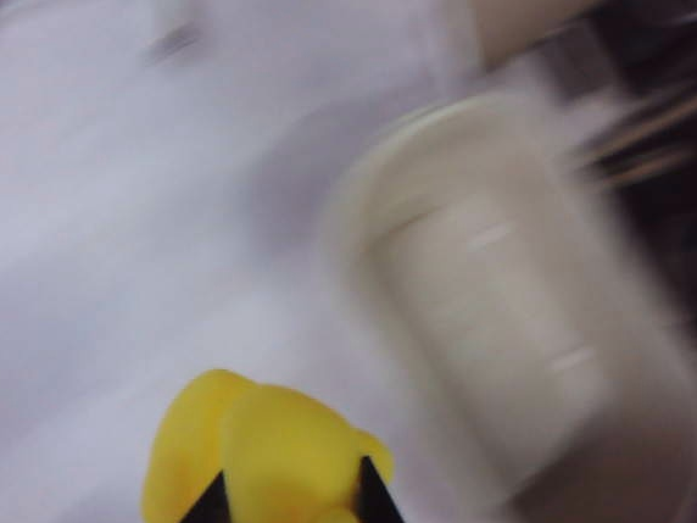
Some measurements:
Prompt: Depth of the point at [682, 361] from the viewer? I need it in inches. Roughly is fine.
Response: It's 9 in away.

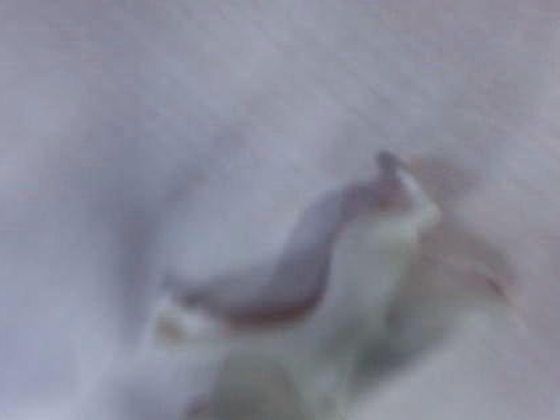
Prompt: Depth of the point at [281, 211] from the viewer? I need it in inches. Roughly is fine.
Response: It's 4 in away.

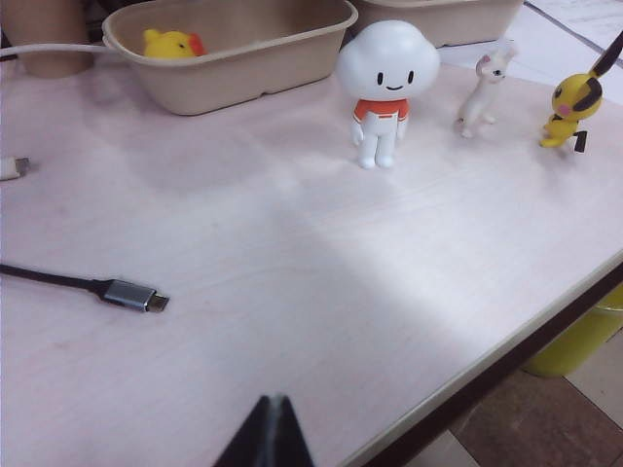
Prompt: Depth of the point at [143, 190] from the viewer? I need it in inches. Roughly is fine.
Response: It's 11 in away.

